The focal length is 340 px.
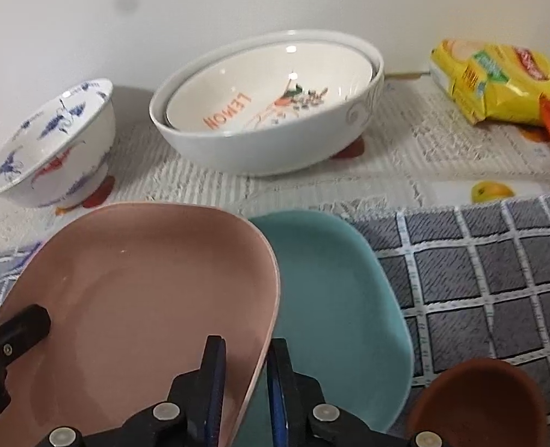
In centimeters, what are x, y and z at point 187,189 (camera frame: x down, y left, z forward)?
(-3.0, 7.5, 28.3)

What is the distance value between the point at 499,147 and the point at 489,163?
0.03 m

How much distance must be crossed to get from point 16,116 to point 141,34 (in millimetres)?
227

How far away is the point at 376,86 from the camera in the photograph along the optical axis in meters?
0.21

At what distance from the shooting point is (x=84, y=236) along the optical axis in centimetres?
16.0

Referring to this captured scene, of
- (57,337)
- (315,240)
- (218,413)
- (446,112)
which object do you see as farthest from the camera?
(446,112)

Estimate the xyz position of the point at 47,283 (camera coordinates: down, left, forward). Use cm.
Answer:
(3.0, 12.3, 15.1)

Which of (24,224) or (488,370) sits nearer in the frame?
(488,370)

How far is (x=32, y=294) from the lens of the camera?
14.4 cm

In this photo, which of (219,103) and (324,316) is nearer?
(324,316)

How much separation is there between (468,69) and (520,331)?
23.0 centimetres

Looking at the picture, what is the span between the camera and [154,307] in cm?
14.2

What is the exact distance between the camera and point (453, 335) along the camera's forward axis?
0.518 ft

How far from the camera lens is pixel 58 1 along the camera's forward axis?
0.867 feet

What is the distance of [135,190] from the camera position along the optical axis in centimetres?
29.9

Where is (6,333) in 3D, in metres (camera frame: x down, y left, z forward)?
(0.047, 0.121, 0.111)

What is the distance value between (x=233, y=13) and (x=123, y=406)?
14.21 inches

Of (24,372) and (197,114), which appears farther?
(197,114)

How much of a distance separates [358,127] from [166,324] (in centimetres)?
17.6

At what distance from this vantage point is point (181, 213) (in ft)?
0.49

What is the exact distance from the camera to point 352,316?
0.17 metres

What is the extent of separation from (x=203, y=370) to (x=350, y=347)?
0.301ft

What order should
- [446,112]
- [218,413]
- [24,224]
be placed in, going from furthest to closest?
[24,224]
[446,112]
[218,413]
